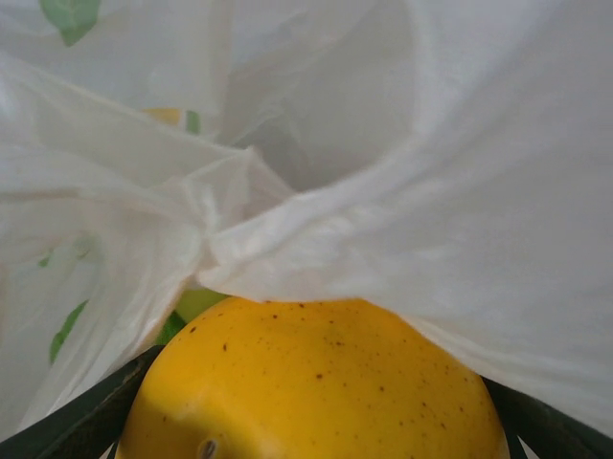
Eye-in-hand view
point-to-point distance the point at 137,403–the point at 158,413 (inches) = 0.4
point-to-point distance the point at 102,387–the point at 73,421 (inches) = 0.4
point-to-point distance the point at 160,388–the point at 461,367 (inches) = 2.4
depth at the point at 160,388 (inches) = 2.8
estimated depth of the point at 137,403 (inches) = 2.9
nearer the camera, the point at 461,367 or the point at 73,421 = point at 73,421
